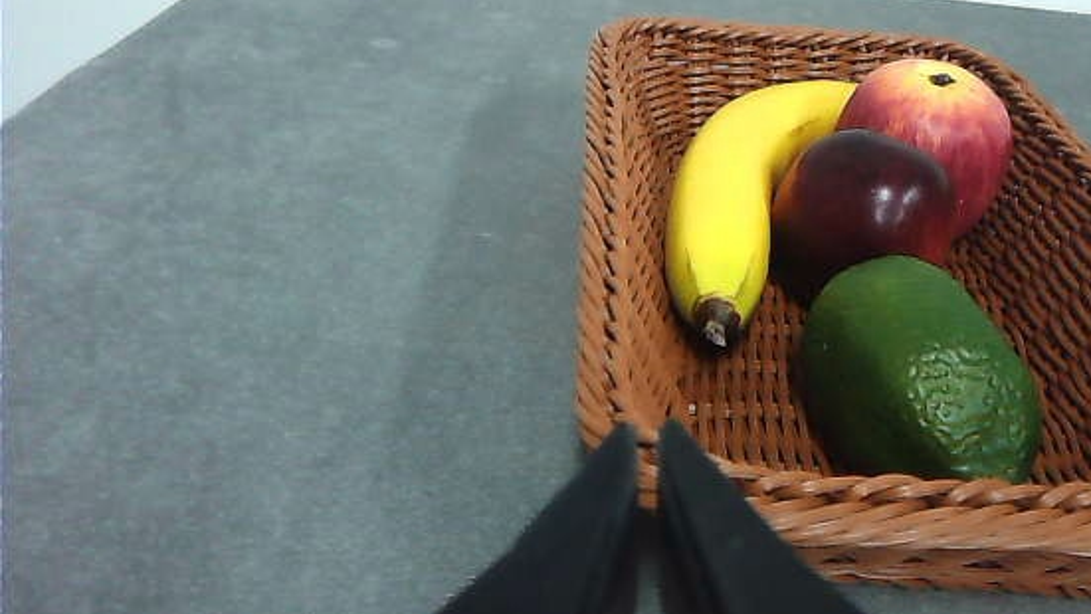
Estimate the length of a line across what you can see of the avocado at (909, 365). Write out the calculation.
True size ≈ 6.3 cm
Edges: (802, 361), (1027, 371)
Apparent size = √((1027 - 802)² + (371 - 361)²) = 225 px
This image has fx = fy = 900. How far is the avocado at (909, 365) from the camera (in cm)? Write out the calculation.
Depth = focal length · true size / apparent size = 900 · 6.3 / 225 = 25.2 cm
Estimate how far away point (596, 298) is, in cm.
24.2
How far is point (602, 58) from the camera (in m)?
0.380
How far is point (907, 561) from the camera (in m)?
0.235
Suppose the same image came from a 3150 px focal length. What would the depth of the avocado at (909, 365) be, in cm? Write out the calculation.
Depth = focal length · true size / apparent size = 3150 · 6.3 / 225 = 88.2 cm
